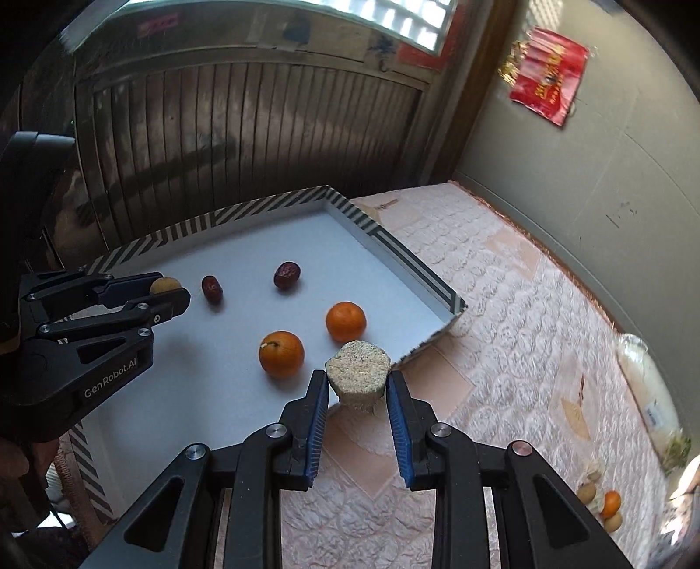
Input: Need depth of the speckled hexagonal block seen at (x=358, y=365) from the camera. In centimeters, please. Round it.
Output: 12
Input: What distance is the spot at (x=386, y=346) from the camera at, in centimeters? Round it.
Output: 22
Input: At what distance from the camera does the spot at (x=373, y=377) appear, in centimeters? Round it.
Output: 11
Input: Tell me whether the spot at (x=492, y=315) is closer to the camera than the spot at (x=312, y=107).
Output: yep
